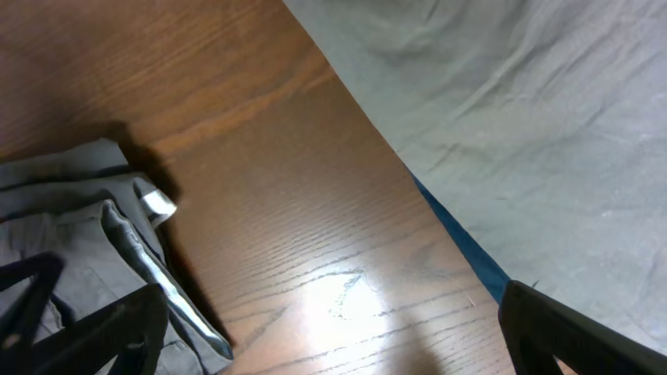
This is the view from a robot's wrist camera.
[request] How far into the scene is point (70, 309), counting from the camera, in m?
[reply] around 0.352 m
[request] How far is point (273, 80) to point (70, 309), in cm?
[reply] around 32.0 cm
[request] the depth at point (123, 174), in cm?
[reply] around 32.1 cm
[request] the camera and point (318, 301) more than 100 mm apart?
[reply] yep
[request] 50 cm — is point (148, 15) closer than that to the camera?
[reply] yep
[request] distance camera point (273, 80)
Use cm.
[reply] around 31.0 cm
